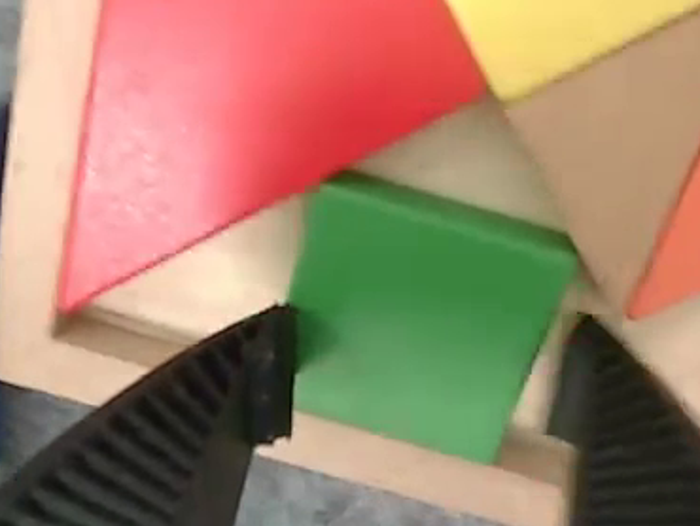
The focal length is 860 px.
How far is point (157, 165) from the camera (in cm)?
12.9
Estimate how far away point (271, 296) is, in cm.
14.7
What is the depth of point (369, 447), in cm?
14.7
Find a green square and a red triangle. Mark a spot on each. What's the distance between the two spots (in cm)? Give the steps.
Green square: at (426, 296), depth ≈ 13.4 cm
Red triangle: at (279, 36), depth ≈ 12.1 cm
Offset across the image ≈ 4.4 cm
Depth offset = 13.4 − 12.1 = 1.3 cm
Distance = √(offset across the image² + depth offset²) = √(4.4² + 1.3²) = 4.6 cm
